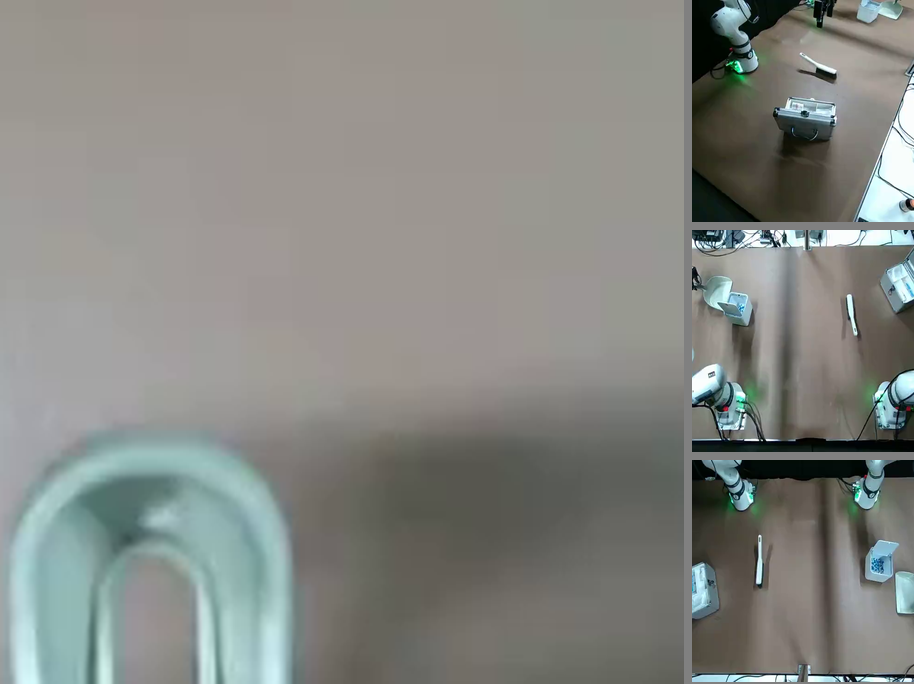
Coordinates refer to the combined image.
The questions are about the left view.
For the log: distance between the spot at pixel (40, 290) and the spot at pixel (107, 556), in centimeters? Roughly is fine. around 11 cm
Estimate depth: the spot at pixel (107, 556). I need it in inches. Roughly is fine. around 5 in
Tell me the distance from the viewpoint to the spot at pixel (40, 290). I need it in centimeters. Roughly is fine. around 23 cm
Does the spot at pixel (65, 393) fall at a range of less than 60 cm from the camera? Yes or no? yes
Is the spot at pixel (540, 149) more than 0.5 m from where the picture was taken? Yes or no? no
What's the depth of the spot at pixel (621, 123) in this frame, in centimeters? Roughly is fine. around 24 cm
